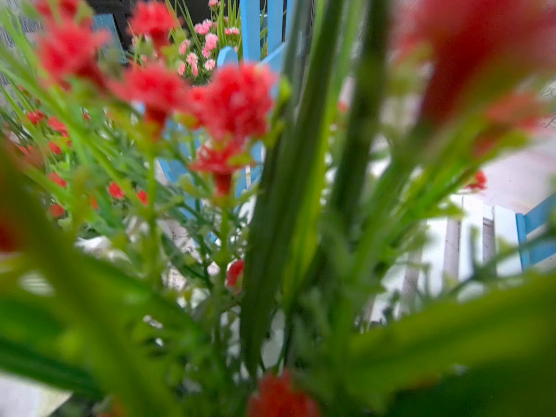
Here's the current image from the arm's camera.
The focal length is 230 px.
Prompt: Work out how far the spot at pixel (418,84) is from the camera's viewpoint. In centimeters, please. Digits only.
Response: 5.3

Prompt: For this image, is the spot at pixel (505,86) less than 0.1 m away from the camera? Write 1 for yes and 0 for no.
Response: 1

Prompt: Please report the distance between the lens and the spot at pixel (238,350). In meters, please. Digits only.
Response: 0.081

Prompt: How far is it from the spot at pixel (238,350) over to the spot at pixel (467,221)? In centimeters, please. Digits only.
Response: 30.2

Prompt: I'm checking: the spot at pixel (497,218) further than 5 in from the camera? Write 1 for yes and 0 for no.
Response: 1

